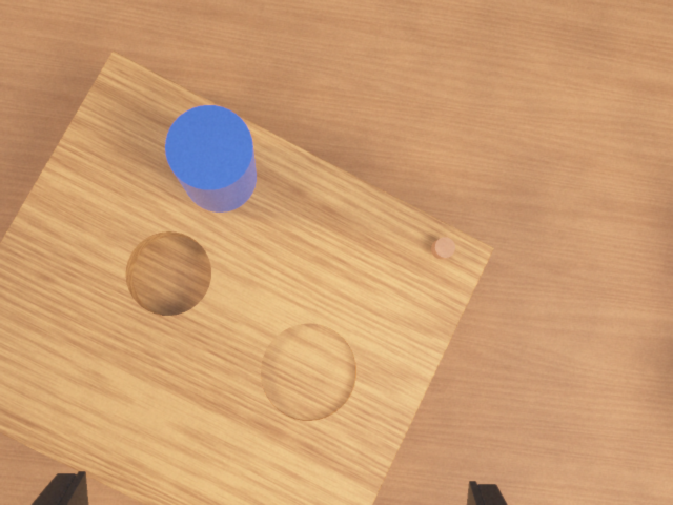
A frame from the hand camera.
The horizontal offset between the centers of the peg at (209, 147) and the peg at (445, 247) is 0.10 meters.
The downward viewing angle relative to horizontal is 82 degrees.
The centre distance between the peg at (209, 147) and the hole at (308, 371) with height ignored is 0.09 meters.
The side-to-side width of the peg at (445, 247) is 0.01 meters.
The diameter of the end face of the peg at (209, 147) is 0.03 meters.
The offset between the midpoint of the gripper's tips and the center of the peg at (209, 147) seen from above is 0.11 meters.
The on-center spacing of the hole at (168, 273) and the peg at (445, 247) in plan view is 0.12 meters.
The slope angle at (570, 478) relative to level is 0 degrees.
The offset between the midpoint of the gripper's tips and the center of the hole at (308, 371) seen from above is 0.03 meters.
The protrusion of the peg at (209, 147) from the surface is 0.05 meters.
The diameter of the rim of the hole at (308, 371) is 0.04 meters.
